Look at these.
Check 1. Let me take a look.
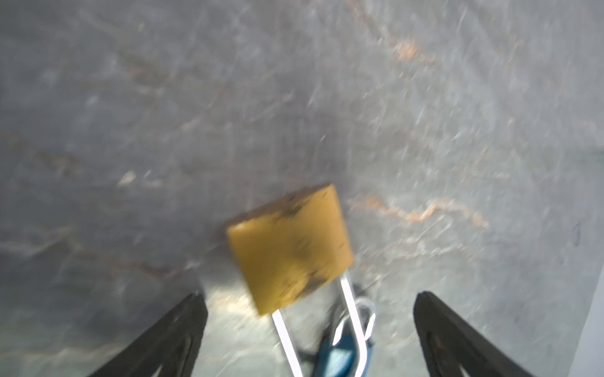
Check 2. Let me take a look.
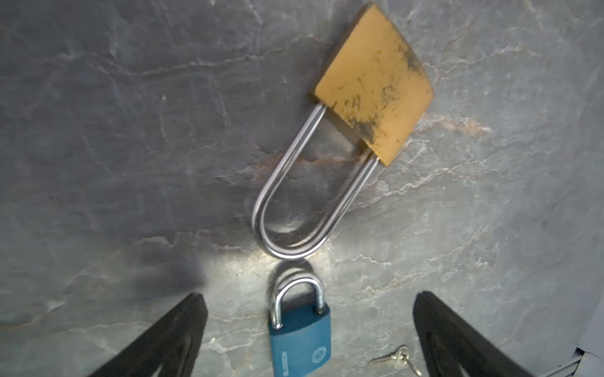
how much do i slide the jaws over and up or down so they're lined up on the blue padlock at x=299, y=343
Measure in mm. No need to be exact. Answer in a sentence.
The horizontal and vertical correction to target the blue padlock at x=299, y=343 is 3 mm to the left and 41 mm down.
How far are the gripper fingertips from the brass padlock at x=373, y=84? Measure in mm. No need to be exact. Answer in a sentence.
The gap from the gripper tips to the brass padlock at x=373, y=84 is around 99 mm.
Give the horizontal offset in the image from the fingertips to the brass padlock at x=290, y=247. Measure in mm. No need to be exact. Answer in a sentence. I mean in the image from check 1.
The sideways correction needed to align the end effector with the brass padlock at x=290, y=247 is 6 mm to the left.
